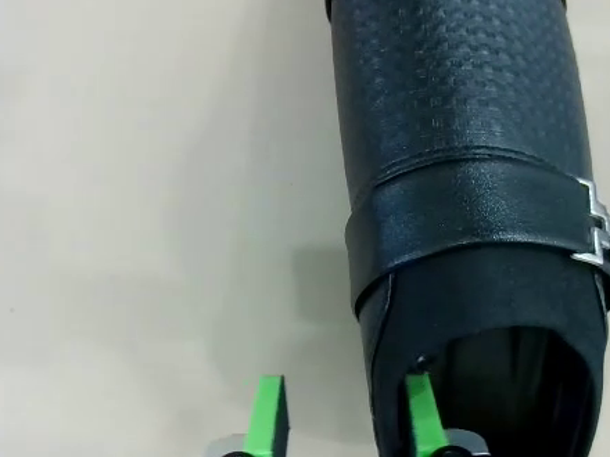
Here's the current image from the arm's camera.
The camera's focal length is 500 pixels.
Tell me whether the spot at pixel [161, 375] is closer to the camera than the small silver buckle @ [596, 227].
No
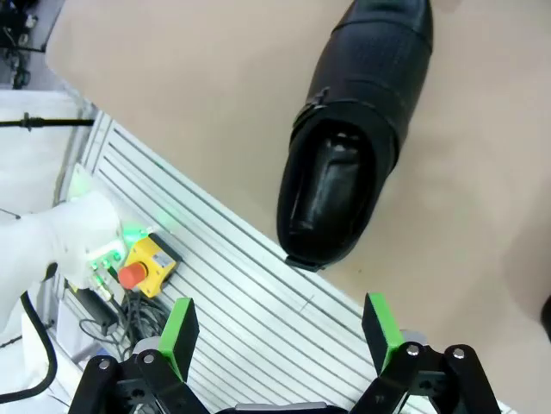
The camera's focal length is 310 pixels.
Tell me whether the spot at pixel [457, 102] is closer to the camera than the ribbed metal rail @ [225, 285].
Yes
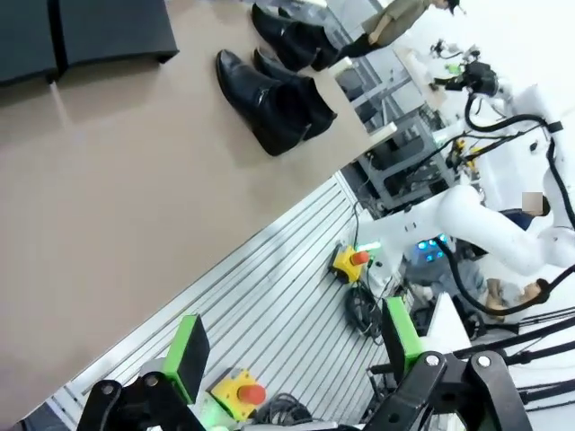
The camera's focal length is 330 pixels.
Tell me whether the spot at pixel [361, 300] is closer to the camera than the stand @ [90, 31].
No
